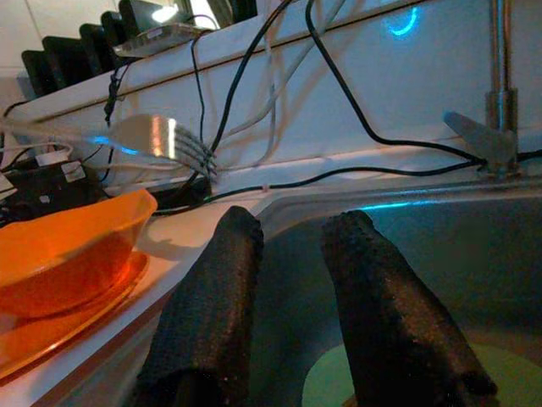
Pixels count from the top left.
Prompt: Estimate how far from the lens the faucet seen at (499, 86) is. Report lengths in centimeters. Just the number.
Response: 33.8

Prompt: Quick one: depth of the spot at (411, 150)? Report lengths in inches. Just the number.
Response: 17.1

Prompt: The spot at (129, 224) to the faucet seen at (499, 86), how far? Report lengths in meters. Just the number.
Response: 0.373

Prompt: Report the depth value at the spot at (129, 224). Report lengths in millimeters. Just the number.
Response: 267

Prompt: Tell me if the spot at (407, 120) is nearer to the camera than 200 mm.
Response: No.

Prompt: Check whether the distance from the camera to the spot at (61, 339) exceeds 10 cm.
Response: Yes.

